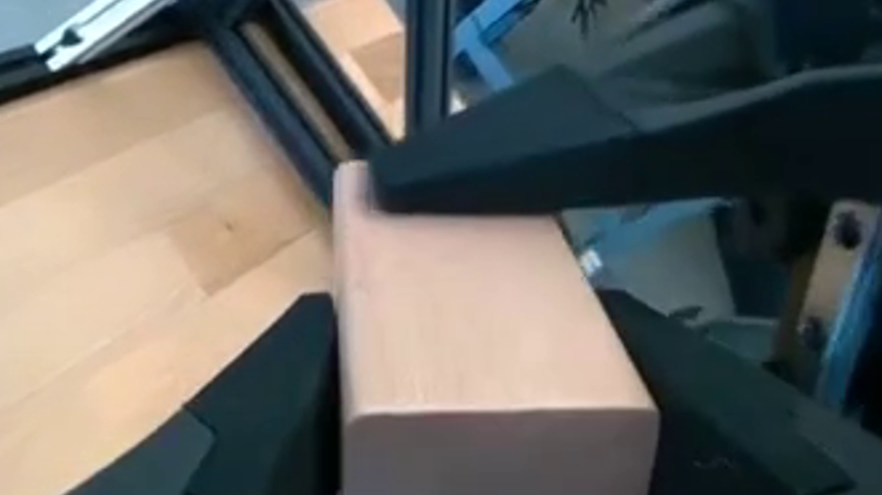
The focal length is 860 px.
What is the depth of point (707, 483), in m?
0.075
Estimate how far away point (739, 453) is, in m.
0.069
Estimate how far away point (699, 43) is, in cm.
14.0
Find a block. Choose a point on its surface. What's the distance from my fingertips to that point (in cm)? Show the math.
Where the fingertips would meet: at (471, 341), depth ≈ 10.9 cm
Block: at (502, 416), depth ≈ 7.7 cm
Ahead = object depth - fingertip depth = 7.7 - 10.9 = -3.2 cm
Right of the fingertips ≈ 0.0 cm
Down from the fingertips ≈ 0.1 cm
Total distance = √(ahead² + right² + down²) = √((-3.2)² + 0.0² + 0.1²) = 3.2 cm
